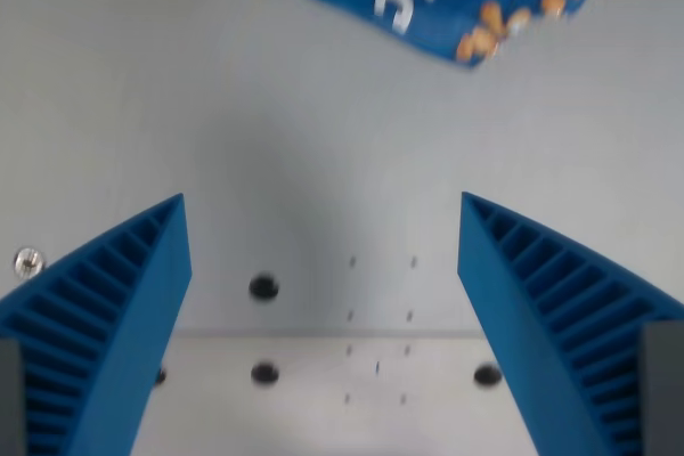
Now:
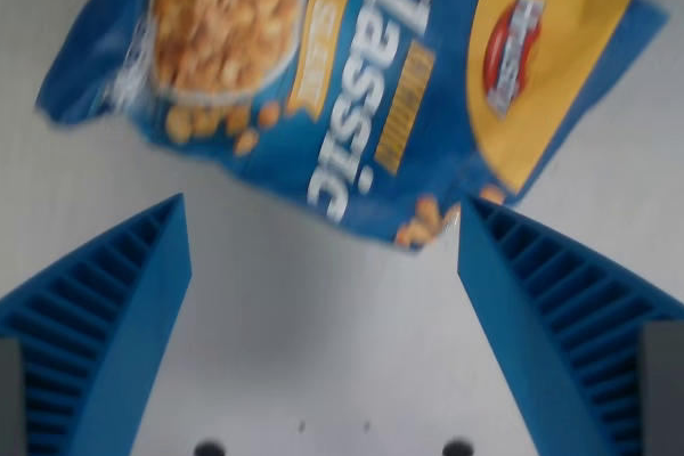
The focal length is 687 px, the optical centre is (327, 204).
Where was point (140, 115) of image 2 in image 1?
out of view
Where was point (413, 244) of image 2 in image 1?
[474, 55]
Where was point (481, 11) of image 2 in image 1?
out of view
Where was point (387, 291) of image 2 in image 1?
[440, 119]
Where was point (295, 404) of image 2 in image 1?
[347, 236]
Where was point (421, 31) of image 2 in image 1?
out of view
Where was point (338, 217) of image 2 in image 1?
[402, 29]
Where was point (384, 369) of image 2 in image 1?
[434, 202]
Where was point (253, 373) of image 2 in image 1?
[309, 203]
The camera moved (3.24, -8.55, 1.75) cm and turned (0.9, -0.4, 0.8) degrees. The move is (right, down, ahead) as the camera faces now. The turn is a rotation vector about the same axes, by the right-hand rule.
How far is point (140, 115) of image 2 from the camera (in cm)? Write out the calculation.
Same point in image 1: out of view, so can't triangulate
Depth by eye ≈ 29.8 cm
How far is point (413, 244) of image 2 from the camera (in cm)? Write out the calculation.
Same point in image 1: (474, 55)
Lens distortion: small
With the camera's turn undone = (474, 55) rotated by (-0.9, 0.4, -0.8) degrees = (477, 64)
Parallax in y = 64 − 244 = -180 px
Pixels from centre = 64 − 204 = -140 px
Depth = (focal length × move down − pixels from centre × move ahead) ÷ parallax = (687 × (-8.55) − (-140) × 1.75) ÷ (-180) = (-5873.85 − (-245)) ÷ (-180) = -5628.85 ÷ (-180) = 31.3 cm
